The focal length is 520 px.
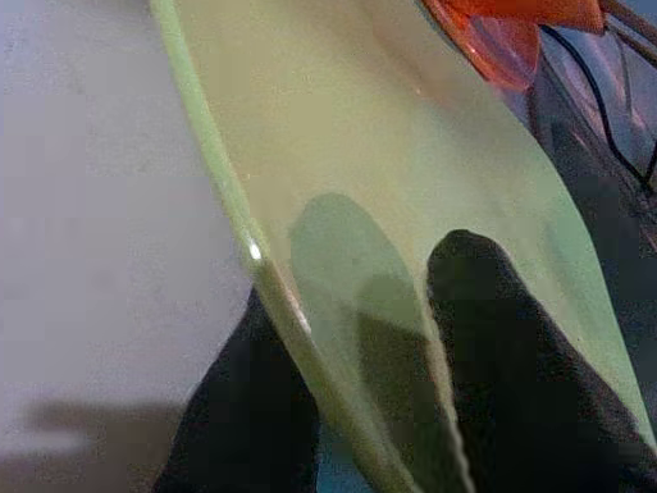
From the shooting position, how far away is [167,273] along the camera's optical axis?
98 mm

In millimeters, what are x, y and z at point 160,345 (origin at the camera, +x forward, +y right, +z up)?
(91, -29, -17)

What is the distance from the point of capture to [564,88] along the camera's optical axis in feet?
1.447

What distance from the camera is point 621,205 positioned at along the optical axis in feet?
1.559

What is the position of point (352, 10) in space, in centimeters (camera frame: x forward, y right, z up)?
(15.8, 0.7, 7.2)

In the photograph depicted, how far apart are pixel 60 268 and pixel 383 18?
0.452 feet

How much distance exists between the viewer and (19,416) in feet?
0.248

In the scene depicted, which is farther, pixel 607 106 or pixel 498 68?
pixel 607 106

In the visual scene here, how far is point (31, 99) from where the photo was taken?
0.095 meters

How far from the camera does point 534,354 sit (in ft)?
0.217

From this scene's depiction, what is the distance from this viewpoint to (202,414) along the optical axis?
0.068 m

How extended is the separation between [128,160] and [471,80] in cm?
16.7

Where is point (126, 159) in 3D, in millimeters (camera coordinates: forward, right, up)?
(102, -40, 17)

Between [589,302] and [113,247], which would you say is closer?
[113,247]

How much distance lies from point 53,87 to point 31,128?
0.035 ft

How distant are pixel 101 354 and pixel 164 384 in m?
0.011

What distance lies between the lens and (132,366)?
0.284 ft

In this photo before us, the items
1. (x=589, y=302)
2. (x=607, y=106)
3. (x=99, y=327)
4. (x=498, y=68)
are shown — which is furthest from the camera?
(x=607, y=106)

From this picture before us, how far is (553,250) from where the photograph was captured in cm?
20.5

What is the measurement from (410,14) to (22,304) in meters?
0.175

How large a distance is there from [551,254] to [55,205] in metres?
0.176

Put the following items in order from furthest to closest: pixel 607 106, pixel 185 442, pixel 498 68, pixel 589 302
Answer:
pixel 607 106 > pixel 498 68 > pixel 589 302 > pixel 185 442
